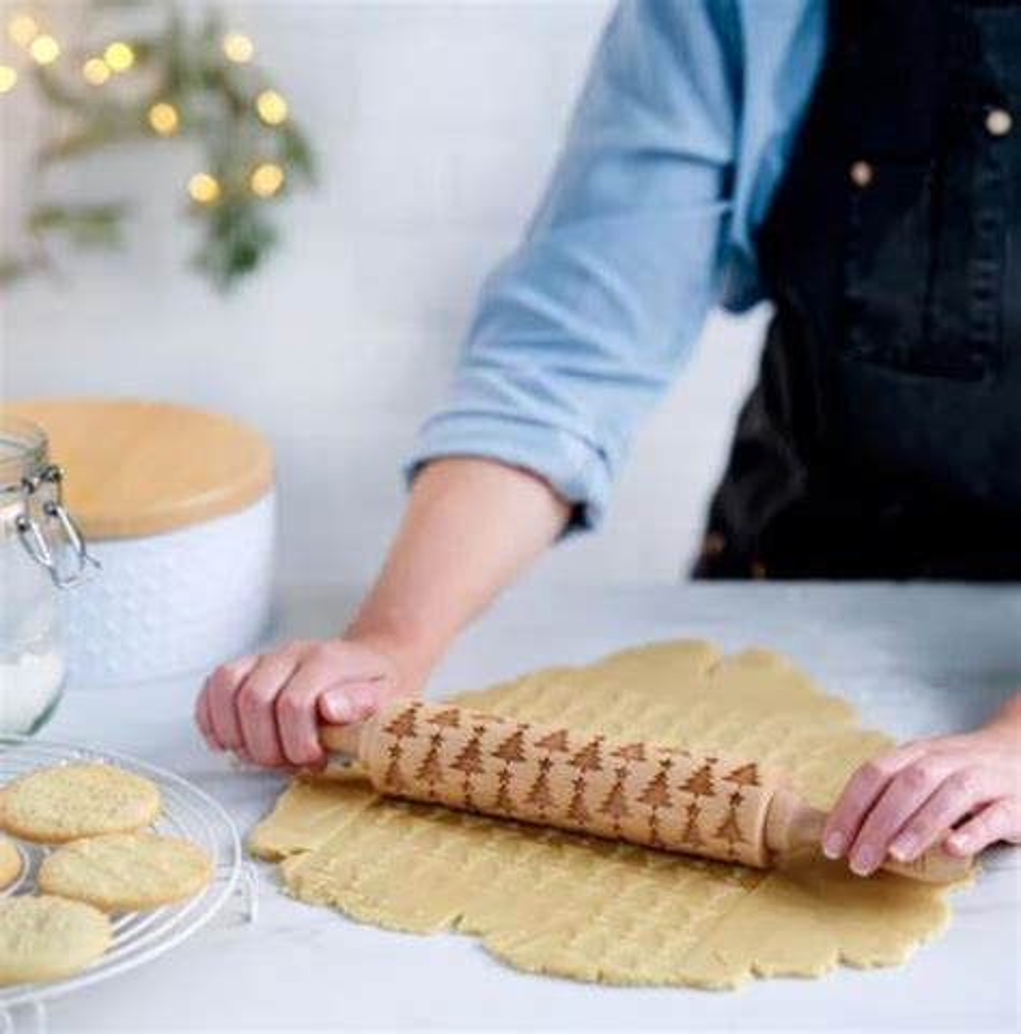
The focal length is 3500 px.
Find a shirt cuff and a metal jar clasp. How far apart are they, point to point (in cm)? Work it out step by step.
Shirt cuff: at (524, 453), depth ≈ 206.5 cm
Metal jar clasp: at (63, 524), depth ≈ 189.6 cm
Offset in the image plane ≈ 25.4 cm
Depth offset = 206.5 - 189.6 = 16.9 cm
Distance = √(offset in the image plane² + depth offset²) = √(25.4² + 16.9²) = 30.5 cm
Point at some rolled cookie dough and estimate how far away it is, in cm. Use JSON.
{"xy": [599, 875], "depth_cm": 176.1}
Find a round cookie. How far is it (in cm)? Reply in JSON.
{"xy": [126, 871], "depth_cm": 167.6}
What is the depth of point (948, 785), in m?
1.74
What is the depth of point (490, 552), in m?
2.05
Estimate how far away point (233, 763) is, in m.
1.90
